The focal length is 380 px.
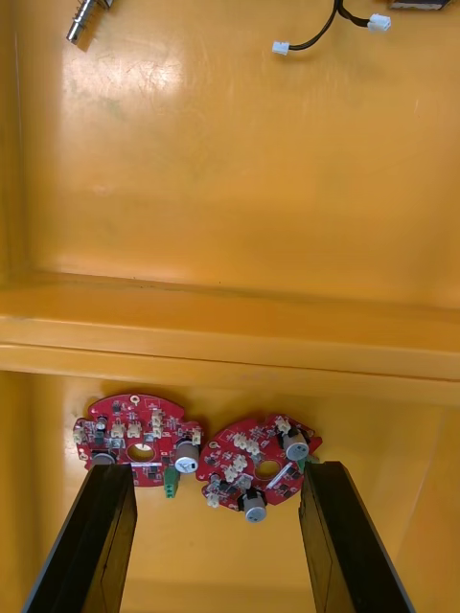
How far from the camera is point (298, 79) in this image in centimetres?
20.8

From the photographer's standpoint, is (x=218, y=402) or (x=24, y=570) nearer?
(x=218, y=402)

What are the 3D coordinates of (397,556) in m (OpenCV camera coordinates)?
(0.150, 0.220, 0.317)

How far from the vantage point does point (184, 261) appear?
0.783ft

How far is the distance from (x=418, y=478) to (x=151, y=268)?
25.9 centimetres

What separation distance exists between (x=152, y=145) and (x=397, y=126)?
142mm

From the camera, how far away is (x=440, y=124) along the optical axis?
21.5cm

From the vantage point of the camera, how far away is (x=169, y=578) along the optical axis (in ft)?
1.05

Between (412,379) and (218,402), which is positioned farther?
(218,402)

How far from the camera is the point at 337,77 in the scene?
208 millimetres

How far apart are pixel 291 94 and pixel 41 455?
30.0cm

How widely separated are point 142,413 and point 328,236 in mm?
168

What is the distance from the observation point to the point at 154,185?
22.4 cm

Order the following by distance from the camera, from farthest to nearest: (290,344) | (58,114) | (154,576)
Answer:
(154,576)
(58,114)
(290,344)

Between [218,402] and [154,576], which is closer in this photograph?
[218,402]

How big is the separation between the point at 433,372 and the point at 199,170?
0.554 feet

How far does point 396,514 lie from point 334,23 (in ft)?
1.15

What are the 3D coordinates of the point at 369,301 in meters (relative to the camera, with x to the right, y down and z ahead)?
(0.098, 0.003, 0.247)

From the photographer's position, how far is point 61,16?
0.650ft

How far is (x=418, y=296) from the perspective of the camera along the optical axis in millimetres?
247

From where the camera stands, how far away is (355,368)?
0.628 feet

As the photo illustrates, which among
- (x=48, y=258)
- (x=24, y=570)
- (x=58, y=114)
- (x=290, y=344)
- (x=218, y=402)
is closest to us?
(x=290, y=344)

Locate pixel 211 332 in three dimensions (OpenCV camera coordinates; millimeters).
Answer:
(-5, 17, 185)
